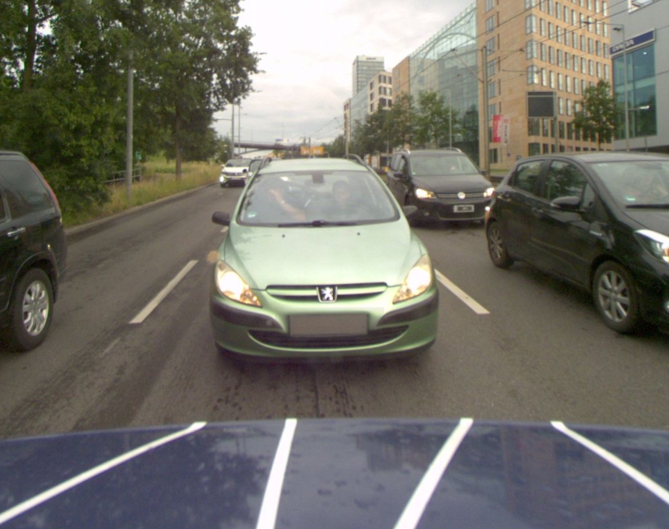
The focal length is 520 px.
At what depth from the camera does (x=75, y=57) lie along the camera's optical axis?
11.3m

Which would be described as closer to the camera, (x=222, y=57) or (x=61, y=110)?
(x=61, y=110)

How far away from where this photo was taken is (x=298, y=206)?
599cm

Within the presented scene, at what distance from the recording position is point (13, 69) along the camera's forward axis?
12699 mm

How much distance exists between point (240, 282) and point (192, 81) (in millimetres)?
23229

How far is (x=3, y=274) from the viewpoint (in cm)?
382

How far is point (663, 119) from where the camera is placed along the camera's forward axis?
4811 centimetres

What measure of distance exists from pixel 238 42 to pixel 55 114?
17879 mm

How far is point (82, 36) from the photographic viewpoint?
1001 cm

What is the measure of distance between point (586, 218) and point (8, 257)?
494 centimetres

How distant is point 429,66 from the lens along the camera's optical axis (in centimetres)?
3026

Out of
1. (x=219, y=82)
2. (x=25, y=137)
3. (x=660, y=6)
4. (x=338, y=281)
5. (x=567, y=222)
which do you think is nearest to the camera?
(x=338, y=281)

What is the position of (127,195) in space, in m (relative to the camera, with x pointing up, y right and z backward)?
(2.23, -6.82, -16.49)

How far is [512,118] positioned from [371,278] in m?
72.4

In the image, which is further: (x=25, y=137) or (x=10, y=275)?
(x=25, y=137)

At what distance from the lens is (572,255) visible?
16.8 feet

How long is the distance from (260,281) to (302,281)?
0.31m

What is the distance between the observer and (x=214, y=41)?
84.7ft

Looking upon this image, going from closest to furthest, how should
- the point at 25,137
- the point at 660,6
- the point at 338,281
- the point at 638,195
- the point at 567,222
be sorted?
the point at 338,281 → the point at 567,222 → the point at 638,195 → the point at 25,137 → the point at 660,6

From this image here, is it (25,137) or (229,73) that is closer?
(25,137)

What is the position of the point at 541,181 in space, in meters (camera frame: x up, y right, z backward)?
(0.96, 2.32, -6.01)

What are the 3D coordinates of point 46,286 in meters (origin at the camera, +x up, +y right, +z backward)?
(-0.19, -2.61, -4.62)

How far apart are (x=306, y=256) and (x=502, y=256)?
3.71 metres
